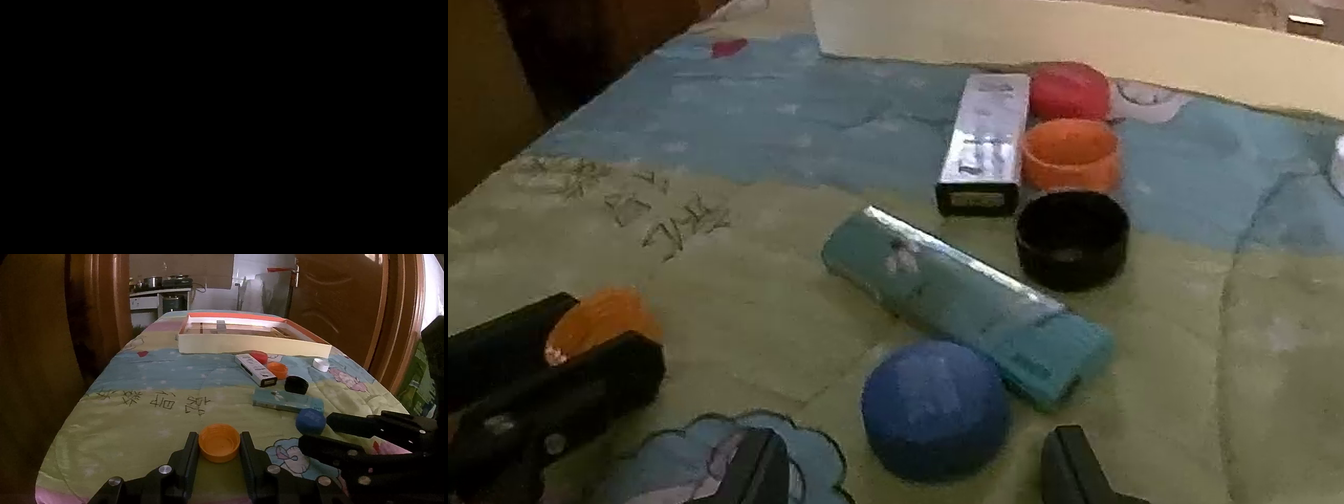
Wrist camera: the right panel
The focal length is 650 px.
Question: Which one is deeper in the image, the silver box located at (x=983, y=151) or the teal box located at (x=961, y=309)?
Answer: the silver box

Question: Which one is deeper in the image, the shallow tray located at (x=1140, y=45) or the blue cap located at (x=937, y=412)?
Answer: the shallow tray

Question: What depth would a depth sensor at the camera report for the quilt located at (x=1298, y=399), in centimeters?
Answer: 12.6 cm

